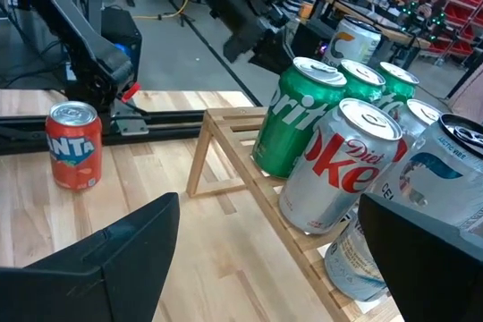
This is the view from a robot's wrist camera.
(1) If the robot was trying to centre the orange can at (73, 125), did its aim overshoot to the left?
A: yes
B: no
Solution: B
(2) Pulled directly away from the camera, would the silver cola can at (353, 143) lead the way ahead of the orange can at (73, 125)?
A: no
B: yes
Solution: A
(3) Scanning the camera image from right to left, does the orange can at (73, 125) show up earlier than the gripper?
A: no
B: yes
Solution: A
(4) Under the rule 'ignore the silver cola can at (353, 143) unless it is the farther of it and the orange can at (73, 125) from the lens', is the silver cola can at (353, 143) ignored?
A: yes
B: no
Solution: A
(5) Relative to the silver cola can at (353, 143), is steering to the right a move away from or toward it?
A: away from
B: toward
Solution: B
